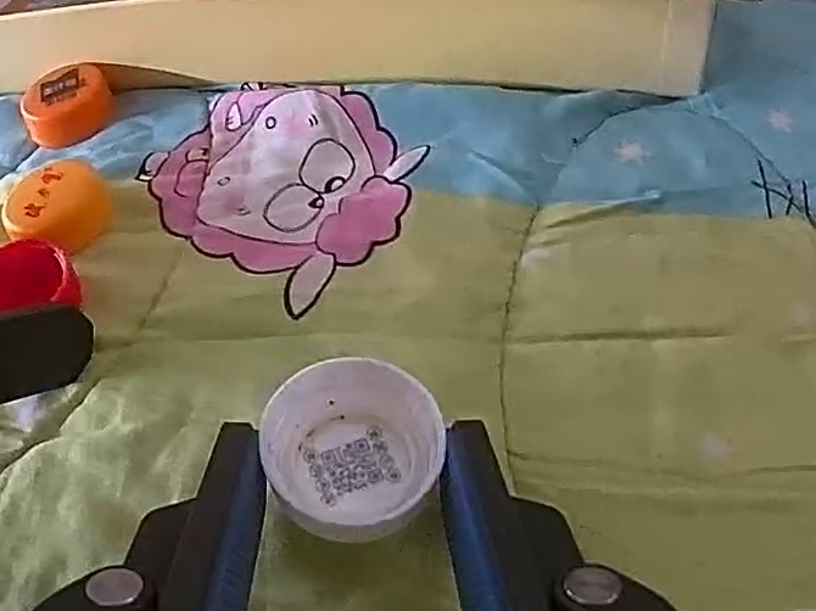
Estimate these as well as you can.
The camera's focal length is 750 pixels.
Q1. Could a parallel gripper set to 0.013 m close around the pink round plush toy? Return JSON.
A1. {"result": null}

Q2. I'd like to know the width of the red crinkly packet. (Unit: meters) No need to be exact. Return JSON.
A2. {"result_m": null}

Q3. Locate the white cap with one point. Return JSON.
A3. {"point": [353, 463]}

